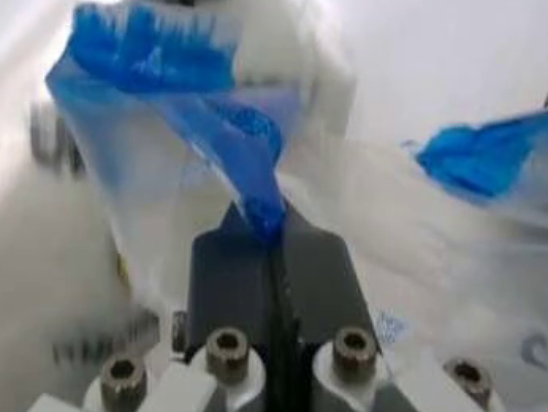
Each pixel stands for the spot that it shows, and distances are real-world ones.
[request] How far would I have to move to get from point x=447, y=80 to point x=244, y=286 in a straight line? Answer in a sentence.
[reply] Measured point to point, point x=447, y=80 and point x=244, y=286 are 524 millimetres apart.
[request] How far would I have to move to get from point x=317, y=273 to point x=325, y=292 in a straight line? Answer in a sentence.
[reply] Measured point to point, point x=317, y=273 and point x=325, y=292 are 6 millimetres apart.
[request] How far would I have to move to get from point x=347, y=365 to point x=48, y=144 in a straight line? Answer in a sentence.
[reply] Measured point to point, point x=347, y=365 and point x=48, y=144 are 310 millimetres apart.
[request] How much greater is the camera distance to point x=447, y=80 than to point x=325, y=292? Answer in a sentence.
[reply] The depth of point x=447, y=80 exceeds that of point x=325, y=292 by 476 millimetres.
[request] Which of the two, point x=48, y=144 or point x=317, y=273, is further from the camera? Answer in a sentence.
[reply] Of point x=48, y=144 and point x=317, y=273, the more remote from the camera is point x=48, y=144.
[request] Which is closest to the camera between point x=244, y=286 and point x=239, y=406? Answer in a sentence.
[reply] In this photo, of point x=244, y=286 and point x=239, y=406, the one closer to the camera is point x=239, y=406.
